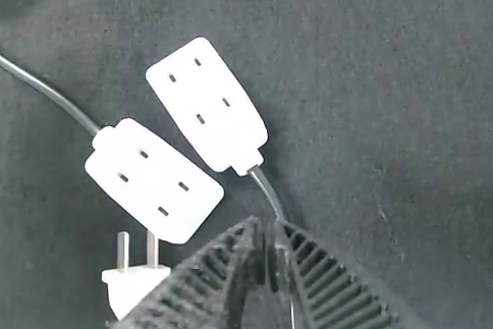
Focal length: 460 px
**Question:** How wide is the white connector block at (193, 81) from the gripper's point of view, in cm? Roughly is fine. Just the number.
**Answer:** 3

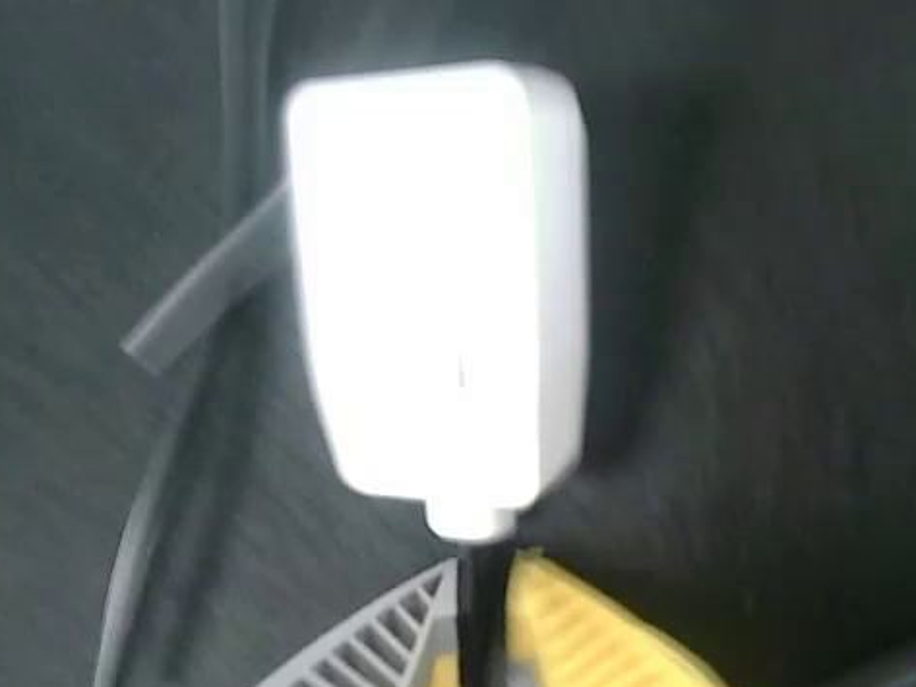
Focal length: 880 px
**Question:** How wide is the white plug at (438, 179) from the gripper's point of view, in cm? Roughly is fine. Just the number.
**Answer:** 3

